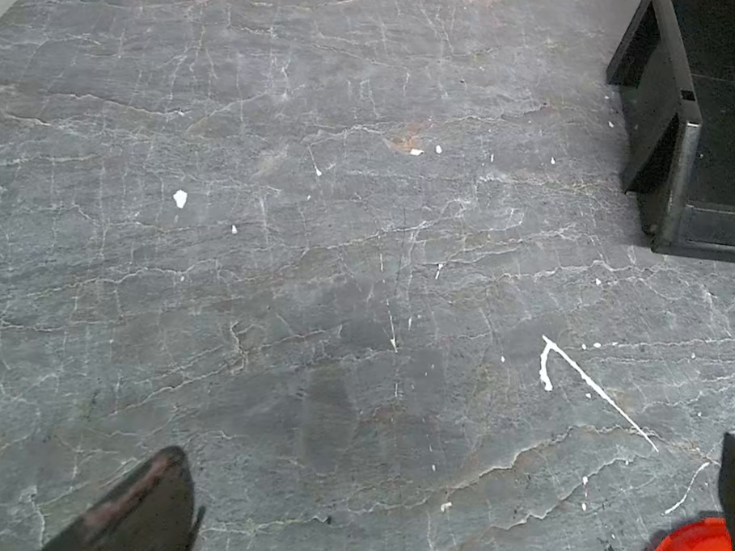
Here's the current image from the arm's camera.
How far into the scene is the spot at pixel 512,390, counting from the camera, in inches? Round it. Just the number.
10

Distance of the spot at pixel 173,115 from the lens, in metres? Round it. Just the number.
0.33

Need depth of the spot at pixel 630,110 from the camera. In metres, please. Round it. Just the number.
0.34

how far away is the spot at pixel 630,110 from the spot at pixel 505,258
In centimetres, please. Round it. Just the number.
15

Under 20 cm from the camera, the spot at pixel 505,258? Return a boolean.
false

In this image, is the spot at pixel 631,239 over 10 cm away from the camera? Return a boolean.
true

